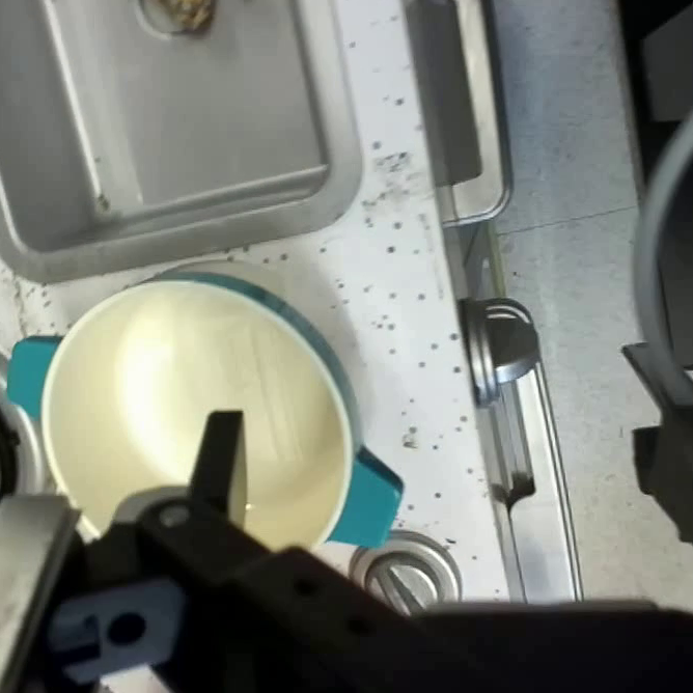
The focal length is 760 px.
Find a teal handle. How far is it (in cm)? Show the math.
Position in the image: (370, 508)
Endpoints: (356, 545), (383, 463)
Size in the image = sqrt((383 - 356)^2 + (545 - 463)^2) = 86 px
Real size ≈ 3.8 cm
Depth = focal length * real size / size in the image = 760 * 3.8 / 86 = 33.6 cm
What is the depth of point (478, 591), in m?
0.36
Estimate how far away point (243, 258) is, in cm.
34.5
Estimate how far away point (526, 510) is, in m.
0.46
